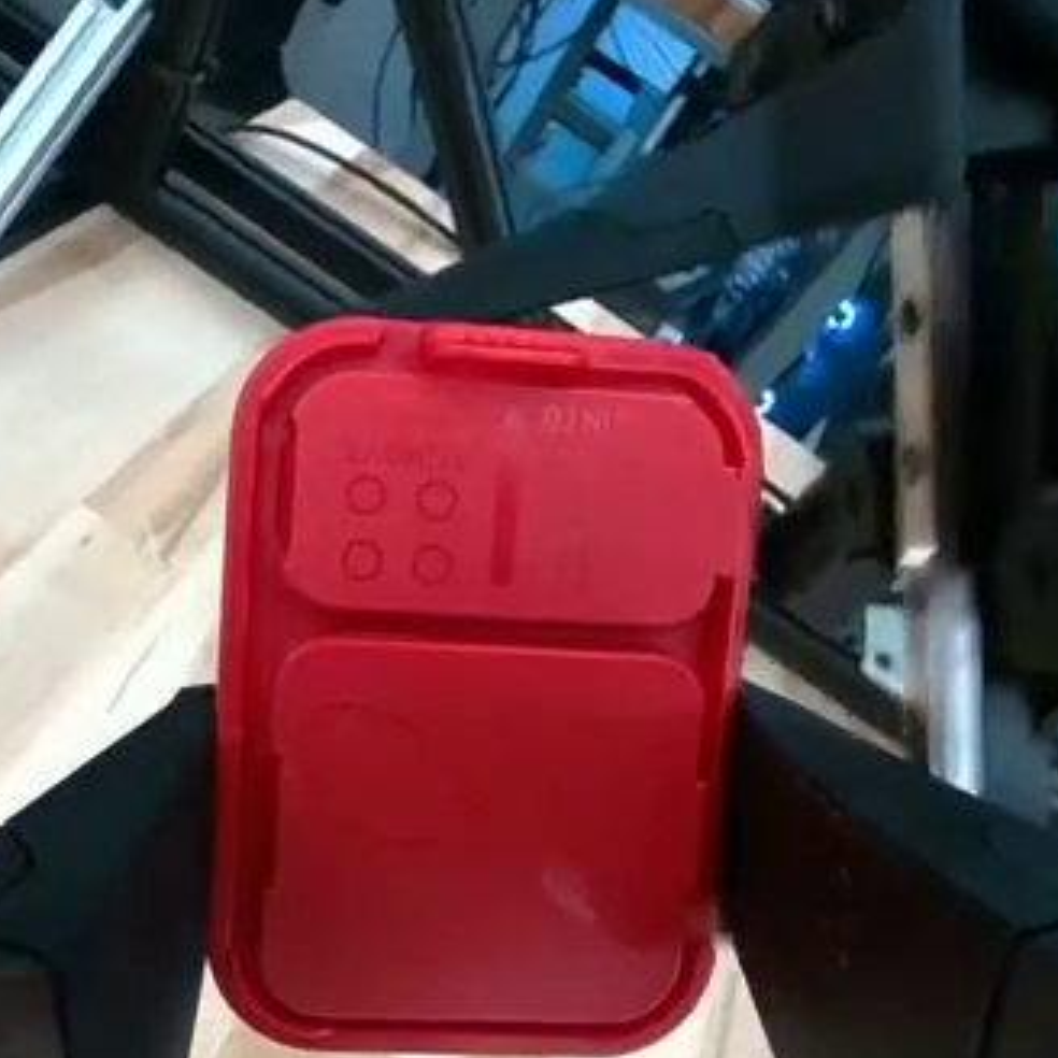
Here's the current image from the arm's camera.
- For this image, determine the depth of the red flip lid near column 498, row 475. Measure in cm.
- 9.4cm
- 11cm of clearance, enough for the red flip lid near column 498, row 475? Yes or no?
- yes
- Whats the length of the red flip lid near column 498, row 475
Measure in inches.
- 2.6in
